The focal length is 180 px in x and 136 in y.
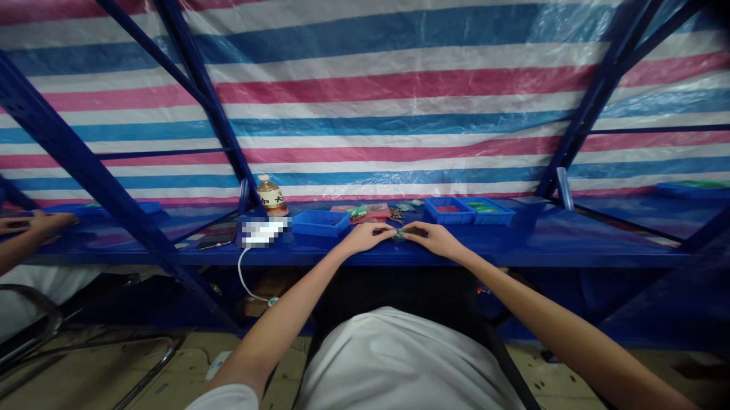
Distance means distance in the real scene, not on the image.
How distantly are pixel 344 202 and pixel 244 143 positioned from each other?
46.9 centimetres

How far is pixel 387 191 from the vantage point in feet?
2.478

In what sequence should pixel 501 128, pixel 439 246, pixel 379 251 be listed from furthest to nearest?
pixel 501 128, pixel 379 251, pixel 439 246

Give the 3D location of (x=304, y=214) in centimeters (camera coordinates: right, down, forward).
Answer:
(-17.9, 3.3, 54.2)

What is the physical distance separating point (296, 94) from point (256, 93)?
0.134 meters

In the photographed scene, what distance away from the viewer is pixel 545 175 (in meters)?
0.662

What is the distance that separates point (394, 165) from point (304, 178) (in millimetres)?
385

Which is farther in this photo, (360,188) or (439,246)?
(360,188)

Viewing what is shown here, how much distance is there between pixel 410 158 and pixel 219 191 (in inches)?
33.11

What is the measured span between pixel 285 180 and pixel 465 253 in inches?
28.35

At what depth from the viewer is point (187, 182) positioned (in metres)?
0.789

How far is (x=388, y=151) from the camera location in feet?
2.290

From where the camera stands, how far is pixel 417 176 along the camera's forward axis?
0.740m

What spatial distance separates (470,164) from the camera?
26.80 inches

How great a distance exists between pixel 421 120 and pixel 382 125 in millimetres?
129

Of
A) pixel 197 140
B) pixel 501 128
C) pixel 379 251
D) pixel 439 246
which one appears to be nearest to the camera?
pixel 439 246

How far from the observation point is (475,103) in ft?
1.779

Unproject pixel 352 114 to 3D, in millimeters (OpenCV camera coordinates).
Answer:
(-39, -410, 604)

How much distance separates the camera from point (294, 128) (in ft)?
2.127

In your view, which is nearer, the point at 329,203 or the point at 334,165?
the point at 334,165

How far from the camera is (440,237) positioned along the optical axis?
0.362m

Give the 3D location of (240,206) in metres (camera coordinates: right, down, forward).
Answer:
(-0.476, 0.002, 0.694)

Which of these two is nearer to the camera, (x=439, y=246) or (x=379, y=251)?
(x=439, y=246)
